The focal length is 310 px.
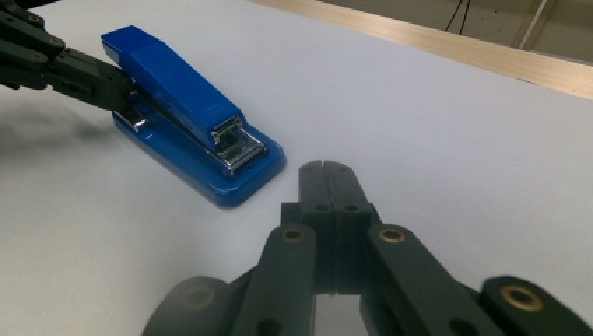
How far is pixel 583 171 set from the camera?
0.538 feet

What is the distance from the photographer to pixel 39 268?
14.2 centimetres

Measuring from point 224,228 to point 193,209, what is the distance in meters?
0.022

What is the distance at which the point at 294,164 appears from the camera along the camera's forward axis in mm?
181

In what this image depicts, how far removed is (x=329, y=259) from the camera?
2.95 inches

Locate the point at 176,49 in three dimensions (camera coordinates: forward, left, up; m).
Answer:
(0.296, 0.117, 0.115)

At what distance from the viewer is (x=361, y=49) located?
10.80 inches

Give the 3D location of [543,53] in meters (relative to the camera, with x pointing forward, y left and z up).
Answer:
(1.089, -0.893, 0.410)

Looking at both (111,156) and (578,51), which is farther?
(578,51)

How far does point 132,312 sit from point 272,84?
17.9 centimetres

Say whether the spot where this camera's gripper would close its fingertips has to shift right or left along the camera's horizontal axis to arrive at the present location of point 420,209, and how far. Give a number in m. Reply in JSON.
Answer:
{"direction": "right", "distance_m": 0.054}

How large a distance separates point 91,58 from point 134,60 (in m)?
0.048

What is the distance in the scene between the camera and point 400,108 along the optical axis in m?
0.212

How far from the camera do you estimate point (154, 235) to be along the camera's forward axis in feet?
0.496

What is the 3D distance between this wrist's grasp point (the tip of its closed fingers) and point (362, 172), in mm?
67

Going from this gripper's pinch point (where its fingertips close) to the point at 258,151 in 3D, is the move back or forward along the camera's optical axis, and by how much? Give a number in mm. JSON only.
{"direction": "forward", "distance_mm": 55}

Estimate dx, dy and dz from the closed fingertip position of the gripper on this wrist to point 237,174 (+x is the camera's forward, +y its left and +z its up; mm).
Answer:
(48, 40, 3)

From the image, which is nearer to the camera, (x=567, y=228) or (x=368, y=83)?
(x=567, y=228)

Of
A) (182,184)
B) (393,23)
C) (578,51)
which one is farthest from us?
(578,51)

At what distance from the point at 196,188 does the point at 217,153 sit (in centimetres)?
2.4

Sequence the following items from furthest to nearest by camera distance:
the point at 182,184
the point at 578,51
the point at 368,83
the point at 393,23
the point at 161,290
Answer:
the point at 578,51
the point at 393,23
the point at 368,83
the point at 182,184
the point at 161,290

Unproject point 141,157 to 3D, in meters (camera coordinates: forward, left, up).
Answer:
(0.191, 0.097, 0.006)

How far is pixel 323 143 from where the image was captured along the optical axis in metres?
0.192

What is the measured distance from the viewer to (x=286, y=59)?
270 millimetres

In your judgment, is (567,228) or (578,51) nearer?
(567,228)

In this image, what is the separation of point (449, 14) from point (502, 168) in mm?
1240

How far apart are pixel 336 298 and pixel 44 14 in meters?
0.503
